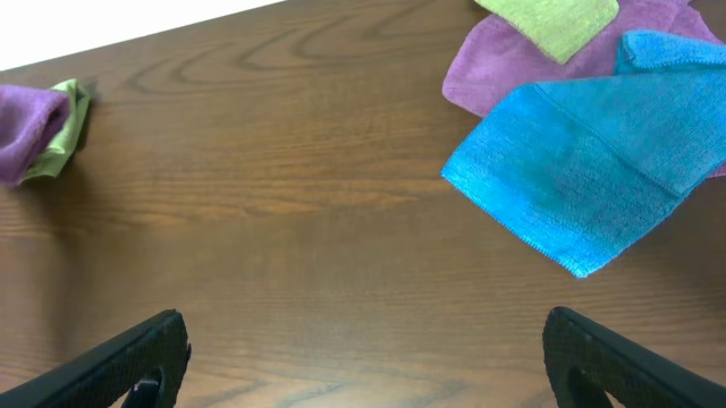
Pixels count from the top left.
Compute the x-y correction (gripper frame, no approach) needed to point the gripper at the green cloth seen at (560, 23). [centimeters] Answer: right: 20.3, up: 8.3
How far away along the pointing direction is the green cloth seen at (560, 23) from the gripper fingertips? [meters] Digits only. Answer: 0.345
